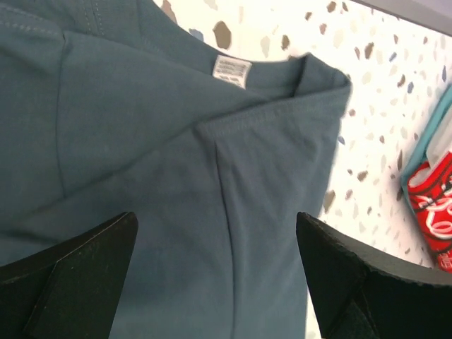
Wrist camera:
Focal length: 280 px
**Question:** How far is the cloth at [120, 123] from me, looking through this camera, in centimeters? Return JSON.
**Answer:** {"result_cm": 16.9}

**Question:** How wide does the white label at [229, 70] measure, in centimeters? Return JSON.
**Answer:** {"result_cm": 1.7}

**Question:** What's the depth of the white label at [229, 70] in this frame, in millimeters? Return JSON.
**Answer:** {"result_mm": 204}

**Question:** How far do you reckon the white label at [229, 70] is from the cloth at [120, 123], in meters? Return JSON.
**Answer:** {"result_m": 0.088}

